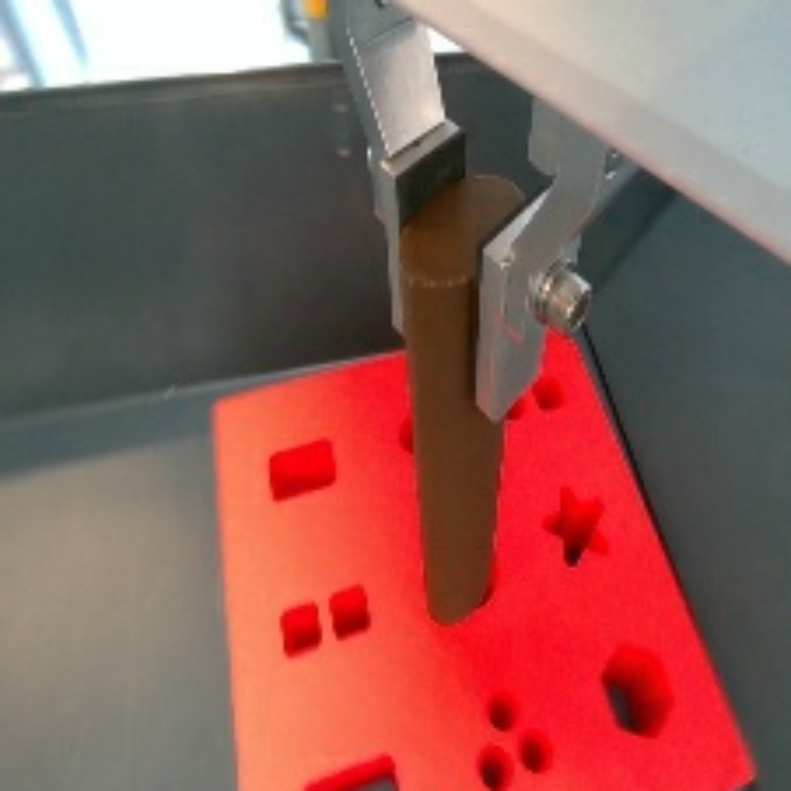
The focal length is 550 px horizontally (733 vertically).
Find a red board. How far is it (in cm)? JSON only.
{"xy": [575, 715], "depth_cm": 26.2}
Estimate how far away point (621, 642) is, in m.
0.278
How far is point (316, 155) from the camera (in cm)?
33.5
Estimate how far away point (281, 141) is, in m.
0.326
